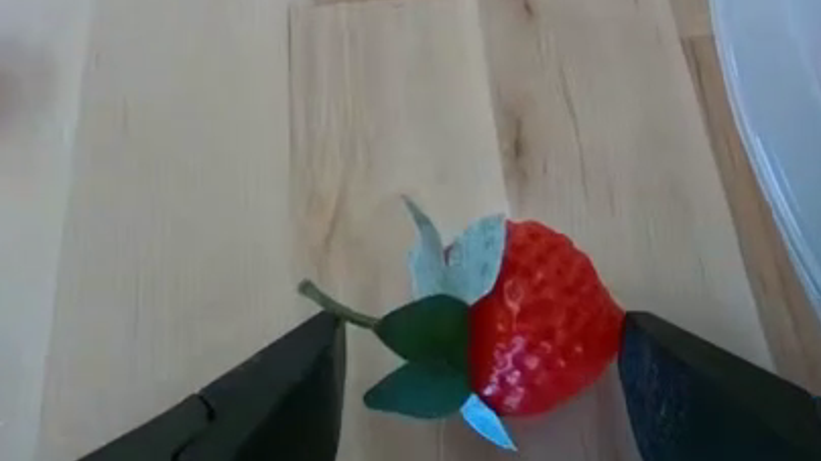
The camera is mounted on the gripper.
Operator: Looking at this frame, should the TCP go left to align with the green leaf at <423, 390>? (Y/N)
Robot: Y
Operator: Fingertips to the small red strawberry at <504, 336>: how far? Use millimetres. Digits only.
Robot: 6
